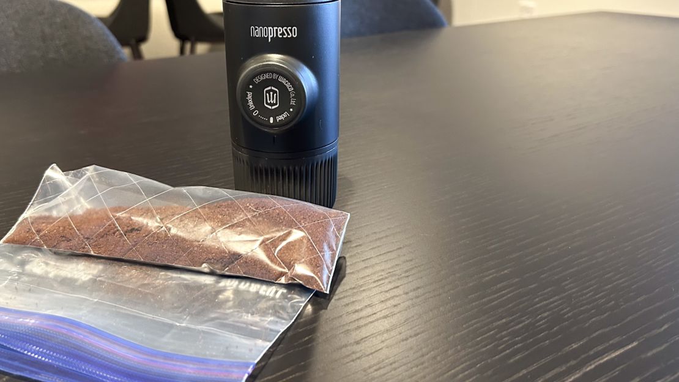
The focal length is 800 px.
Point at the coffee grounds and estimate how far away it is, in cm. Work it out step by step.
Position in the image: (204, 237)
Edge pixels: (14, 229), (340, 242)
Apparent size = √((340 − 14)² + (242 − 229)²) = 326 px
Real size ≈ 17.0 cm
Distance from the camera = focal length × real size ÷ apparent size = 800 × 17.0 ÷ 326 = 41.7 cm
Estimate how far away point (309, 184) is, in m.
0.467
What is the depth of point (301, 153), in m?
0.455
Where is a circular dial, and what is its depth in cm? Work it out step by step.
Position in the image: (273, 91)
Edge pixels: (271, 128), (274, 56)
Apparent size = √((274 − 271)² + (128 − 56)²) = 72 px
Real size ≈ 3.9 cm
Distance from the camera = focal length × real size ÷ apparent size = 800 × 3.9 ÷ 72 = 43.3 cm
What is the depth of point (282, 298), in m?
0.391
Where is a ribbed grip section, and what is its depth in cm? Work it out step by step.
Position in the image: (290, 176)
Edge pixels: (234, 171), (336, 182)
Apparent size = √((336 − 234)² + (182 − 171)²) = 103 px
Real size ≈ 6.0 cm
Distance from the camera = focal length × real size ÷ apparent size = 800 × 6.0 ÷ 103 = 46.6 cm
